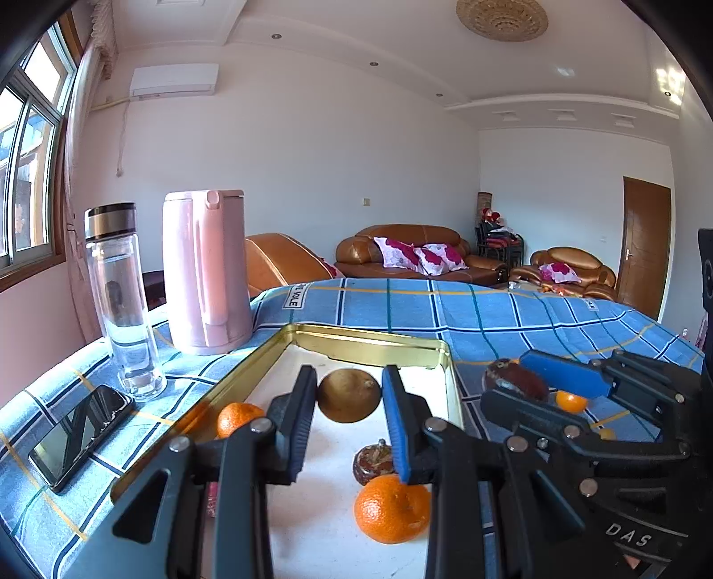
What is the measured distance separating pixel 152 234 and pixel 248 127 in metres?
1.259

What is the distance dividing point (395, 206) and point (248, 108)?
2.020 meters

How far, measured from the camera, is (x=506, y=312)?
0.417 meters

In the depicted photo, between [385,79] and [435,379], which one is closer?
[435,379]

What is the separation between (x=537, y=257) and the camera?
3.159m

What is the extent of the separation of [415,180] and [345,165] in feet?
3.596

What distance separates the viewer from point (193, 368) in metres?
0.300

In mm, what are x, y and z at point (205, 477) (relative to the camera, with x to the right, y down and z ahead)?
(-43, 52, 62)

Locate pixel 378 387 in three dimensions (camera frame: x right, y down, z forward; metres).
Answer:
(0.013, 0.037, 0.116)

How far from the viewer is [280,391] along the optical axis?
0.268 m

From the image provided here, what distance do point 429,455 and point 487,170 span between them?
5.039m

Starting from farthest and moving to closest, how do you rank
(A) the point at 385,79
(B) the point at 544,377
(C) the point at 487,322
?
(A) the point at 385,79
(C) the point at 487,322
(B) the point at 544,377

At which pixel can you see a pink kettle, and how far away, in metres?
[203,272], 0.269 metres

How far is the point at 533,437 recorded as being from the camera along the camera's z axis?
0.268ft

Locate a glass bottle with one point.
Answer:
(120,303)

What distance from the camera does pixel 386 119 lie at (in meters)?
2.702

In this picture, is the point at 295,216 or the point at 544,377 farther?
the point at 295,216

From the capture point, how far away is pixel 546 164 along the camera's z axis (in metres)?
2.970

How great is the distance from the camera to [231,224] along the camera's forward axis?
32.6 cm

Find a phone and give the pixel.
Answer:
(80, 437)

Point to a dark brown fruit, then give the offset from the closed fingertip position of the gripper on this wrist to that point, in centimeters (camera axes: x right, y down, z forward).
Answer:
(372, 461), offset (1.7, 7.3, 3.4)

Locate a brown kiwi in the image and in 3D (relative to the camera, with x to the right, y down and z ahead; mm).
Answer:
(349, 395), at (0, 38, 109)

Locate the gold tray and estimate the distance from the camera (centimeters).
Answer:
(370, 341), 31.5 centimeters
